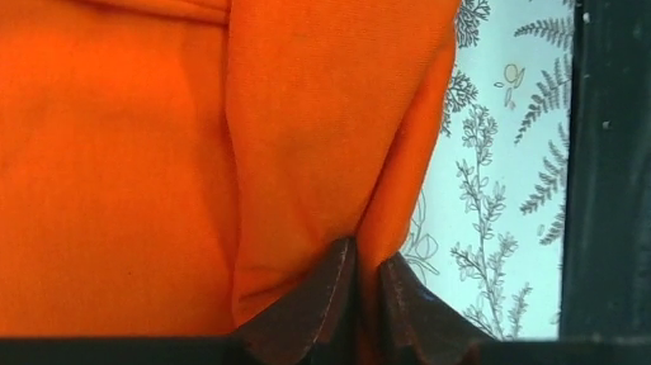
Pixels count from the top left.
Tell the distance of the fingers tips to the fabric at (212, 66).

6.8 centimeters from the fingertips.

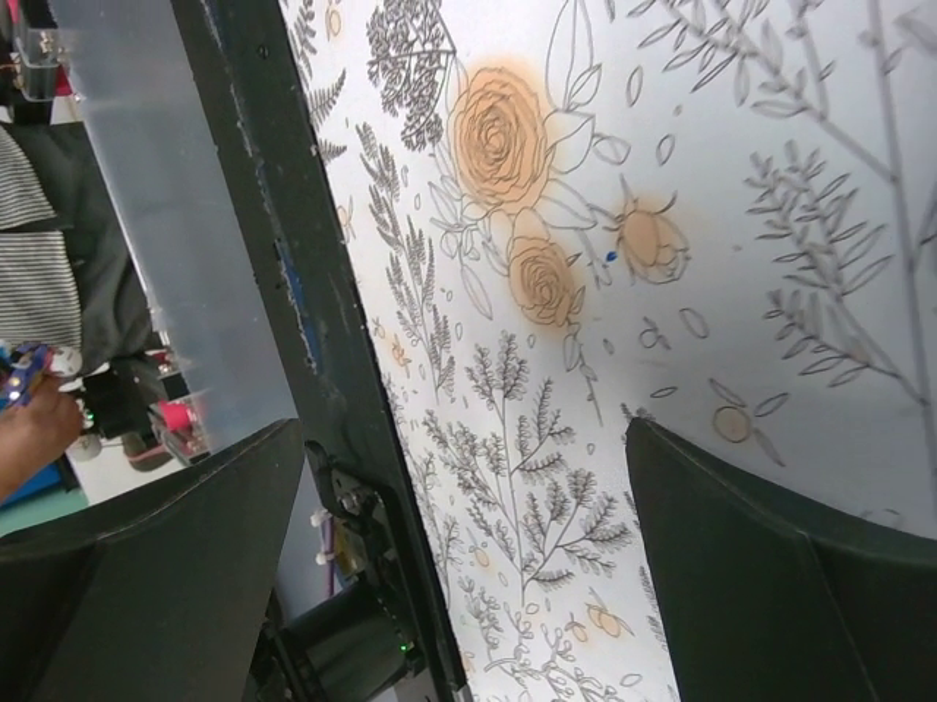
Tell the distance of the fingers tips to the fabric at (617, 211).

6.7 centimeters from the fingertips.

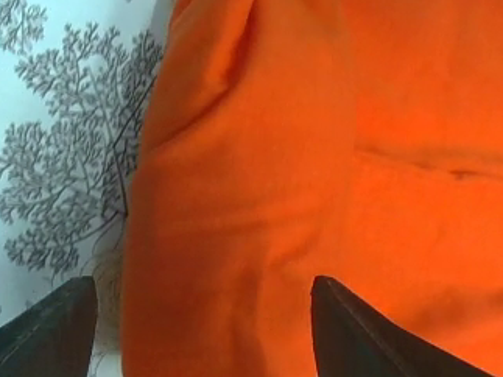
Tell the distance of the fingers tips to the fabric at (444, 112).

13.9 centimeters from the fingertips.

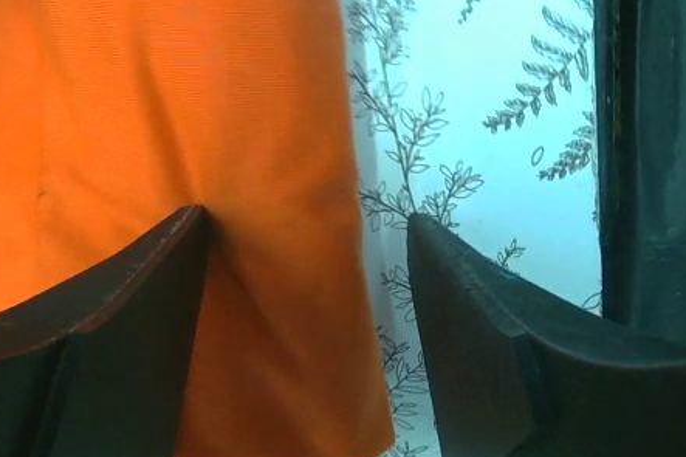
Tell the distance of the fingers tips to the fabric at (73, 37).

7.0 centimeters from the fingertips.

